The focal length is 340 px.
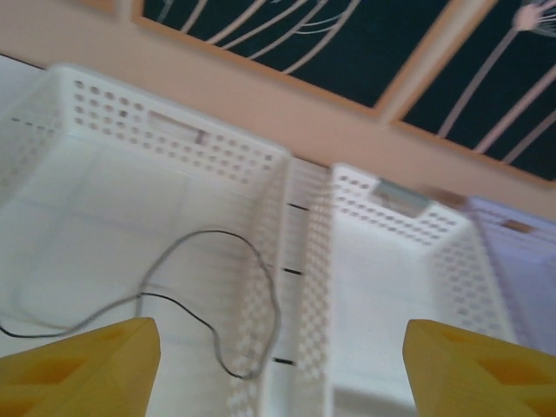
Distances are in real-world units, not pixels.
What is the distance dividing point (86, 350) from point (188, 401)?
23.3 centimetres

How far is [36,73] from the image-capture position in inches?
16.50

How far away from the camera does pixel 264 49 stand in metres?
0.409

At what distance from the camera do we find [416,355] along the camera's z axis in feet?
0.287

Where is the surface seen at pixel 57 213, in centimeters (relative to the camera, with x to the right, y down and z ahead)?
(-20.7, 0.3, 32.2)

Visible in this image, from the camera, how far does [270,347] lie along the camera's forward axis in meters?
0.240

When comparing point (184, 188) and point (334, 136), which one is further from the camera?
point (334, 136)

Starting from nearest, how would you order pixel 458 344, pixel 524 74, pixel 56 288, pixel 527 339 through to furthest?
1. pixel 458 344
2. pixel 56 288
3. pixel 527 339
4. pixel 524 74

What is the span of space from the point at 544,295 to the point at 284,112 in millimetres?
505

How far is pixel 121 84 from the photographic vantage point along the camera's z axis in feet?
1.134

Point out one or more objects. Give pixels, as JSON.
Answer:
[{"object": "black cable", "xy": [208, 234]}]

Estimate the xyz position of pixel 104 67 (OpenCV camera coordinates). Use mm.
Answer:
(-215, -180, 427)

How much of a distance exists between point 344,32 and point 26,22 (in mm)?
365

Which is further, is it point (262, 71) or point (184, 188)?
point (262, 71)

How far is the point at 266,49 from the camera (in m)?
0.409

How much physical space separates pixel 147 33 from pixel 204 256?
26.8 centimetres

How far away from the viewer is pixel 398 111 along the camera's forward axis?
0.466 m

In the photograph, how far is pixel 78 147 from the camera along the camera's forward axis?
0.375 metres
